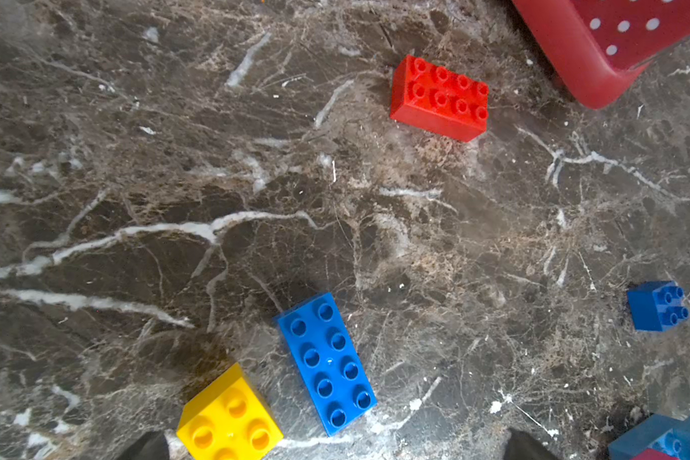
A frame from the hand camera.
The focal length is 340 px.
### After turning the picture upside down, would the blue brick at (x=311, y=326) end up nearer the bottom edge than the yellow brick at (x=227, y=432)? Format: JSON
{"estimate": "yes"}

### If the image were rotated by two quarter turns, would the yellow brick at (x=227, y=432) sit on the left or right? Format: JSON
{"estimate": "right"}

